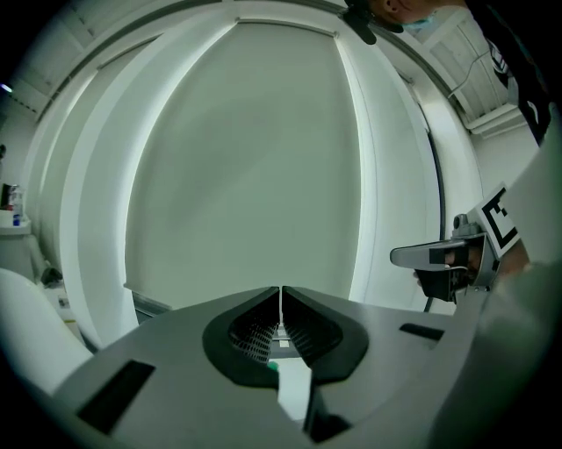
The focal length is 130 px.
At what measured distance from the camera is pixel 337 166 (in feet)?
1.295

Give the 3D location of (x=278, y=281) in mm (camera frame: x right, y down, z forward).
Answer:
(-5, 174, 379)

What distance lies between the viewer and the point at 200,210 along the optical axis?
1.157ft

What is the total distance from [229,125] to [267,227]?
35.4cm

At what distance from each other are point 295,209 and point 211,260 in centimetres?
29.2

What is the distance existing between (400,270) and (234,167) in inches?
23.55

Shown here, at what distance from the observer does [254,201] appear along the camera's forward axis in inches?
14.55

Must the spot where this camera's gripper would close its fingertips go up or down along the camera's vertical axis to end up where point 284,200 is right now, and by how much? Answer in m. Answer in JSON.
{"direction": "up", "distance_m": 0.122}

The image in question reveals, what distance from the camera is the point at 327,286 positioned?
1.304 ft

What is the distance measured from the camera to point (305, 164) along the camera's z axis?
0.385 metres

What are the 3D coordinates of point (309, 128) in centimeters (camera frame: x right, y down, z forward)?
(9.8, -32.4, 38.6)

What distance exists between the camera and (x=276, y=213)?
14.82 inches

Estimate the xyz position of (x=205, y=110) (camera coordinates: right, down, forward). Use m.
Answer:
(-0.263, -0.404, 0.344)

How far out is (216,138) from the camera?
0.354m

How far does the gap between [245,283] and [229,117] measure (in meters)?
0.541

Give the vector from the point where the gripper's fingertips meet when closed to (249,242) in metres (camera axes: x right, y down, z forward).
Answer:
(-0.095, -0.001, 0.259)

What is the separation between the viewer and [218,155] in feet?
1.168

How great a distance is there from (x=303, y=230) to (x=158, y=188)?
19.05 inches

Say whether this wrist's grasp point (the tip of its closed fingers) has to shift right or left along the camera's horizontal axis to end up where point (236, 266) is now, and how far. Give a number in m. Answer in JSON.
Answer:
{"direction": "left", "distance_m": 0.135}

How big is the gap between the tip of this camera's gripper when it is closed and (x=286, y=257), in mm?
275

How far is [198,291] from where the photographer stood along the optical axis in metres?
0.353

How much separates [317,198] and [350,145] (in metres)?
0.248
